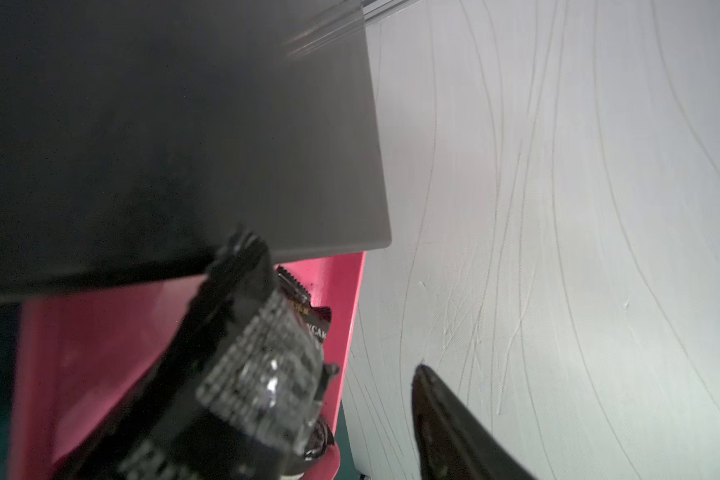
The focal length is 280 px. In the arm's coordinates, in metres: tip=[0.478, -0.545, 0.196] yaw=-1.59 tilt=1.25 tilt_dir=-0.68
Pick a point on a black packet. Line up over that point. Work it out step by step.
Black packet: at (216, 418)
Going straight down, the gripper lands at: (322, 380)
Gap right in the image ≈ -0.056 m
Gap up in the image ≈ 0.001 m
Image right, in the arm's axes = (cos(yaw), sin(yaw)) = (cos(-1.59), sin(-1.59)) = (-0.019, -1.000)
Image up, in the arm's axes = (-sin(yaw), cos(yaw)) = (1.000, -0.019)
Move = gap right × image right + gap up × image up = -0.056 × (-0.019, -1.000) + 0.001 × (1.000, -0.019) = (0.002, 0.056) m
New position = tip + move = (0.478, -0.545) + (0.002, 0.056) = (0.480, -0.489) m
Distance to move = √(0.002² + 0.056²) = 0.056 m
Lined up before moving (within 0.02 m)? 0.056 ≥ 0.02, so no
